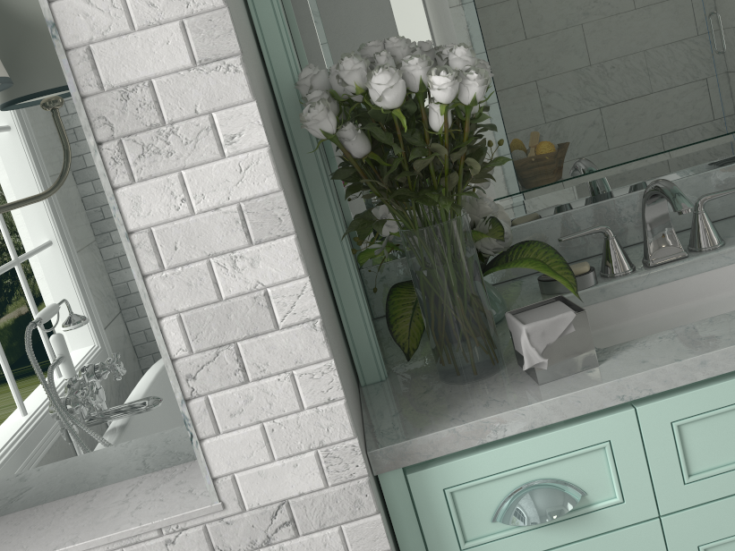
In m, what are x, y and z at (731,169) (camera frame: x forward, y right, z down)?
(1.98, 0.92, -0.27)

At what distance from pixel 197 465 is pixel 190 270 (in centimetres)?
42

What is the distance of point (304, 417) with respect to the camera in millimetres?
1231

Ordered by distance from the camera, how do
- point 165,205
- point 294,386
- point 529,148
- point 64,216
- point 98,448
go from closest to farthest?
1. point 165,205
2. point 294,386
3. point 64,216
4. point 98,448
5. point 529,148

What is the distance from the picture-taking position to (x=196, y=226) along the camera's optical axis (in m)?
1.16

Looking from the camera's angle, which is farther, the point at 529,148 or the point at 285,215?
the point at 529,148

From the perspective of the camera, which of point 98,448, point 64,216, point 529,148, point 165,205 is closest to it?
point 165,205

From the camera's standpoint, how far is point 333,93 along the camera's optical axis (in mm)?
1410

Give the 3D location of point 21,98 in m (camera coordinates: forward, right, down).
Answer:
(1.28, -0.56, -0.28)

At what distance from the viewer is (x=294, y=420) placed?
1232 millimetres

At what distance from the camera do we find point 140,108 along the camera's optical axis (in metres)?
1.11

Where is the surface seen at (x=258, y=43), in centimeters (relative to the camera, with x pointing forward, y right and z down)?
(151, -21, -45)

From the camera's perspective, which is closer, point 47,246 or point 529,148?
point 47,246

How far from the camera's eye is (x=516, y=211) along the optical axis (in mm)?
1973

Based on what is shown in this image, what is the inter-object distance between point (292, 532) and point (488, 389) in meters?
0.42

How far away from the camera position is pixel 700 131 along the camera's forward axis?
77.4 inches

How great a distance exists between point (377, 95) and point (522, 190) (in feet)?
2.69

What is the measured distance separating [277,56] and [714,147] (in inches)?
45.8

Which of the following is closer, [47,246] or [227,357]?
[227,357]

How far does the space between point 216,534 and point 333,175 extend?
0.62m

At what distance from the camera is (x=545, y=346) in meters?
1.35

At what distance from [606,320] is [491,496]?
622 mm

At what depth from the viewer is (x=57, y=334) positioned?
53.9 inches
